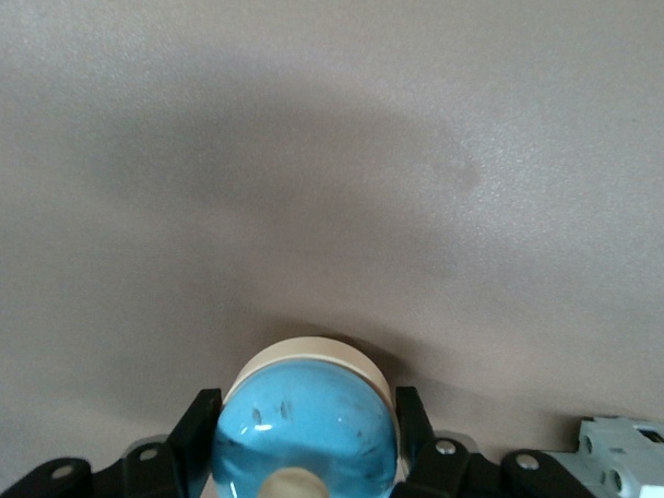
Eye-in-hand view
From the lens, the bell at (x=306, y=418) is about 4.7 in away.
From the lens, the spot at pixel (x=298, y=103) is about 5.6 in away.
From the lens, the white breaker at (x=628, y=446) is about 5.6 in away.
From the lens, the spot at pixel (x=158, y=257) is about 6.1 in away.
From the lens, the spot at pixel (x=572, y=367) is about 6.1 in away.
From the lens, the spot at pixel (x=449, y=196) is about 5.7 in away.
